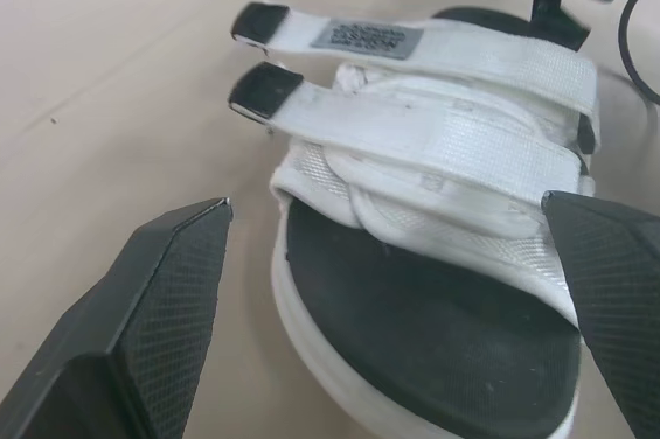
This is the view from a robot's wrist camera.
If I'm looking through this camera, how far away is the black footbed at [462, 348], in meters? 0.119 m
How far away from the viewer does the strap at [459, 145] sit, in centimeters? 13.6 cm
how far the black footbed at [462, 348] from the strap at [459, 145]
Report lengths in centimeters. 5.7 cm
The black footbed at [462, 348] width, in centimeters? 4.1 cm
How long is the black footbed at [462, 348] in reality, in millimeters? 78 mm
